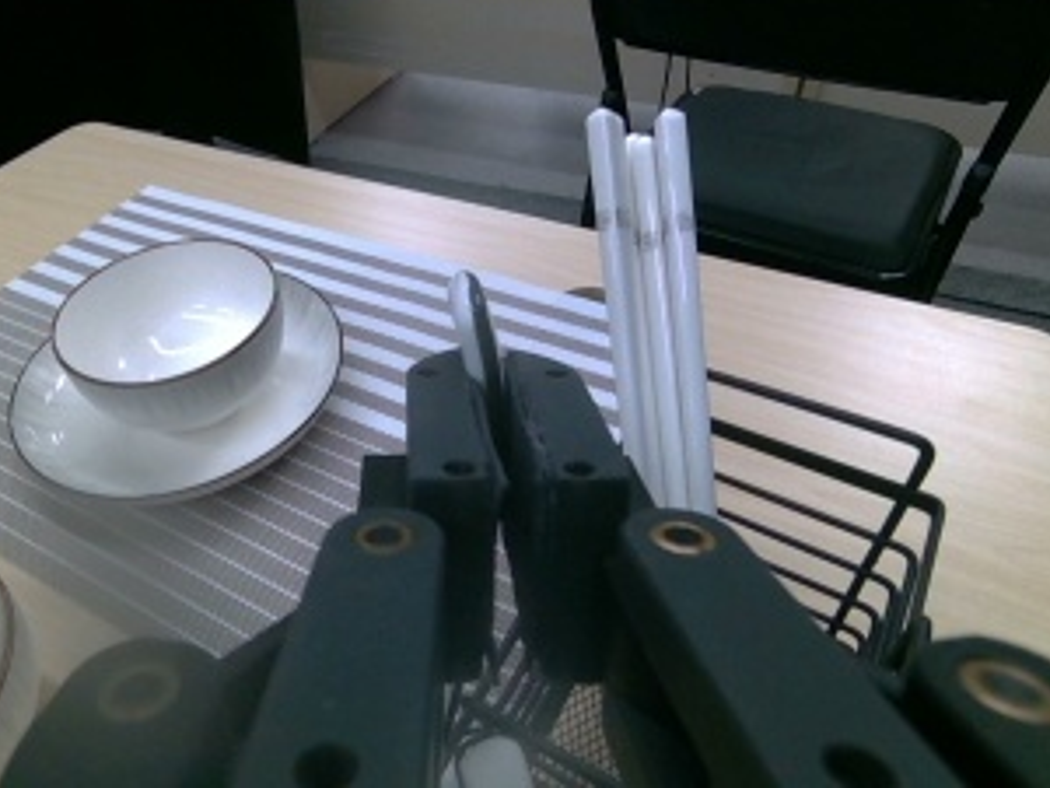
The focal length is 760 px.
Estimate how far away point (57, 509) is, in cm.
38.9
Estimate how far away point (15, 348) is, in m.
0.489
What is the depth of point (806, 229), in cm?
90.0
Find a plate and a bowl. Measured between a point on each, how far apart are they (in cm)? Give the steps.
Plate: at (117, 464), depth ≈ 39.6 cm
Bowl: at (166, 341), depth ≈ 39.5 cm
Offset in the image plane ≈ 6.9 cm
Depth offset = 39.6 - 39.5 = 0.1 cm
Straight-line distance = √(offset in the image plane² + depth offset²) = √(6.9² + 0.1²) = 6.9 cm
